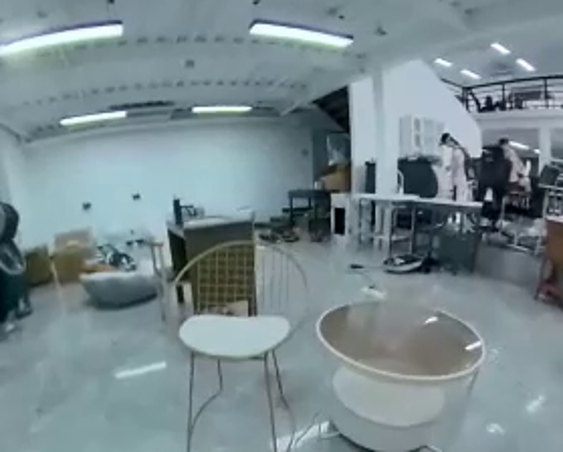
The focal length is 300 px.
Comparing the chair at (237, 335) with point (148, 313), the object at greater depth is point (148, 313).
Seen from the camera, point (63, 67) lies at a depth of 3.02 m.
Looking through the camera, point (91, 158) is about 5.02 m away.
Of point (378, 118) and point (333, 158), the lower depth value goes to point (378, 118).
